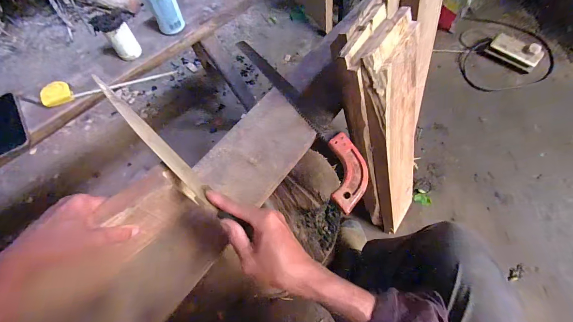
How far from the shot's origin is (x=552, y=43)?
1.28 m

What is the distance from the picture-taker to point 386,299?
12.39 inches

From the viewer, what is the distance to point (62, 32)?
1.48 m

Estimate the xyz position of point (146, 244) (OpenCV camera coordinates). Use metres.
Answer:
(-0.215, 0.129, 0.415)

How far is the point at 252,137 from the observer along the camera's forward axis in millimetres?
541

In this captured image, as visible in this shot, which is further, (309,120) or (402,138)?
(402,138)

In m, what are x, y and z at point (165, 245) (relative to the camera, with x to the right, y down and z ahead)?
(-0.195, 0.136, 0.434)

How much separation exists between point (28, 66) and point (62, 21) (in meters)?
0.30

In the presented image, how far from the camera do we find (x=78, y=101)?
617 mm

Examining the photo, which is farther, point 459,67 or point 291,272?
point 459,67

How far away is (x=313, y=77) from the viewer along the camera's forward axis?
0.60m

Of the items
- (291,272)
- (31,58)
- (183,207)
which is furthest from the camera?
(31,58)

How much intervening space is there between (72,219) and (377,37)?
49.6 cm

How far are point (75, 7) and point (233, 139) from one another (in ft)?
5.31

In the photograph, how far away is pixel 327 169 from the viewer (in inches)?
23.56

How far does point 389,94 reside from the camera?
46.8 centimetres

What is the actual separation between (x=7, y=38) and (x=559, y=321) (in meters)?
2.63

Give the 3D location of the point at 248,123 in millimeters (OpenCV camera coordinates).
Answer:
(-78, -78, 559)

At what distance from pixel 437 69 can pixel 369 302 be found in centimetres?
146.8

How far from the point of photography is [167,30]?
2.212ft

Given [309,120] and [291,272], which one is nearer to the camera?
[291,272]

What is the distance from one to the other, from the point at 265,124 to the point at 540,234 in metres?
1.15

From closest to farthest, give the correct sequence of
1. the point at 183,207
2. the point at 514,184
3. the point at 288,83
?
1. the point at 183,207
2. the point at 288,83
3. the point at 514,184
